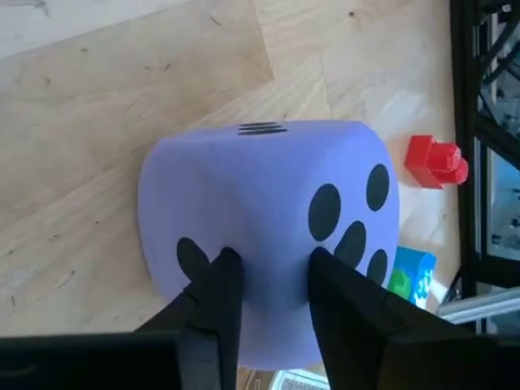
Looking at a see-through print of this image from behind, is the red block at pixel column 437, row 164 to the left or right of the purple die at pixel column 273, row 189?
Left

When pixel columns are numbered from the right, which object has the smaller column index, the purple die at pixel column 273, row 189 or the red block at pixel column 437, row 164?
The red block

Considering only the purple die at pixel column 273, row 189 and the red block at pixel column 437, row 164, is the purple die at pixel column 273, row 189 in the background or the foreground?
The foreground

